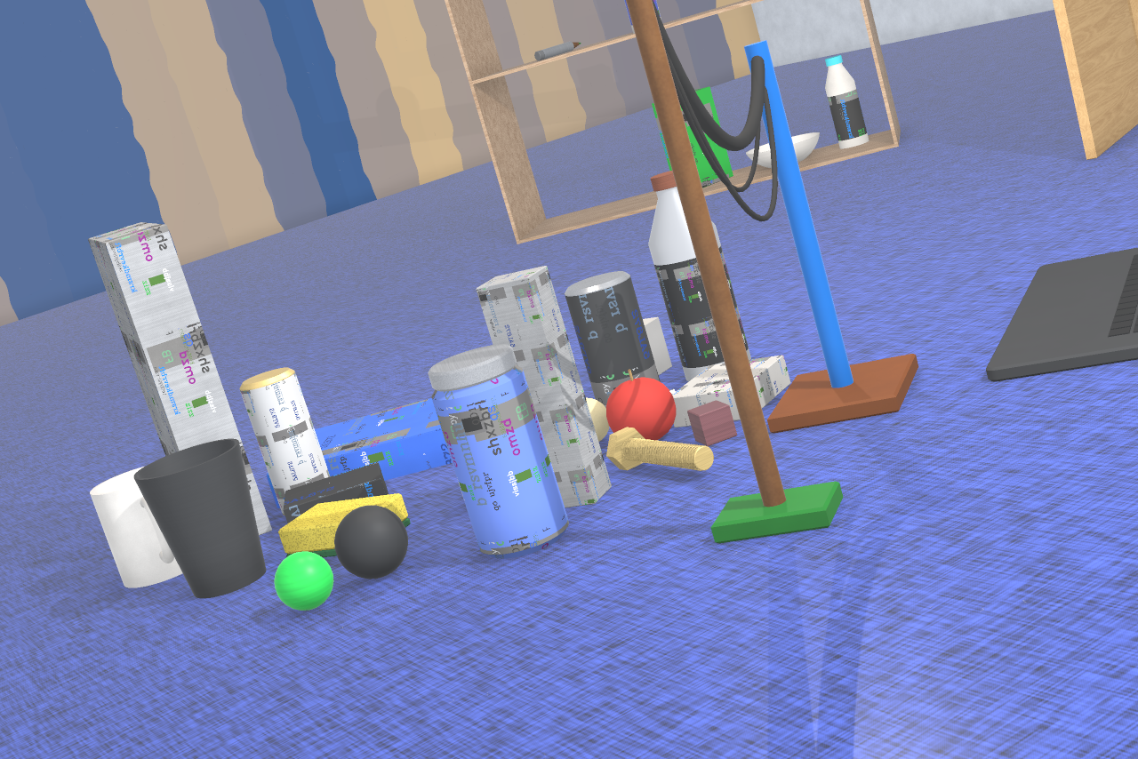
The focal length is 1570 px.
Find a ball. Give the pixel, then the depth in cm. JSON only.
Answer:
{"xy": [371, 541], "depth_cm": 118.8}

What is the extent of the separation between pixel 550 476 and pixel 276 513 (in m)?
0.428

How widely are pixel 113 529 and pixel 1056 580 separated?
2.771ft

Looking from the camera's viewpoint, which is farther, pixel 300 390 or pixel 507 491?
pixel 300 390

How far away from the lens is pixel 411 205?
14.717 ft

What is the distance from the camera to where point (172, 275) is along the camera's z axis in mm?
1391

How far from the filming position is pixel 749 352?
1.540 m

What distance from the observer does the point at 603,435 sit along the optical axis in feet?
4.616

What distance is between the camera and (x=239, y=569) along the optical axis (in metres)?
1.293

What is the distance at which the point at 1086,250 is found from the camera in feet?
5.247

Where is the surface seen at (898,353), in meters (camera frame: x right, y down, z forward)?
(0.298, -0.024, 1.422)

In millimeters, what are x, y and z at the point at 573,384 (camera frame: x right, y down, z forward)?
(4, 4, 1243)

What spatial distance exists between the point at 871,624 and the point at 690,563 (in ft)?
0.642

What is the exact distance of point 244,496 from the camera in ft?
4.254

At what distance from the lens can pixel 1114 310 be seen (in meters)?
1.310

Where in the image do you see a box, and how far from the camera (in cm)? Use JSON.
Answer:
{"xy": [167, 343], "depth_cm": 139.6}

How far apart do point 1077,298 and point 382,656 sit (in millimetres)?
709

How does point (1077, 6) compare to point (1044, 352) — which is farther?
point (1077, 6)

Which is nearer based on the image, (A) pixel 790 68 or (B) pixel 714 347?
(B) pixel 714 347
